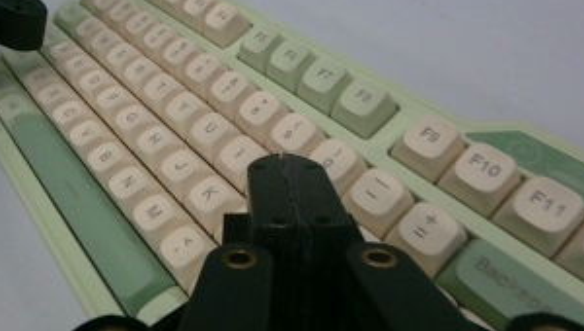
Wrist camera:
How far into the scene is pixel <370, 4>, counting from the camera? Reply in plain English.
253 mm from the camera.
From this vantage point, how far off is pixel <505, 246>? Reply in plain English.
It's 129 mm away.
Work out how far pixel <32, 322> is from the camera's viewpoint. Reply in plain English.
Roughly 156 mm.
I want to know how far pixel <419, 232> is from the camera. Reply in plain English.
129 mm from the camera.
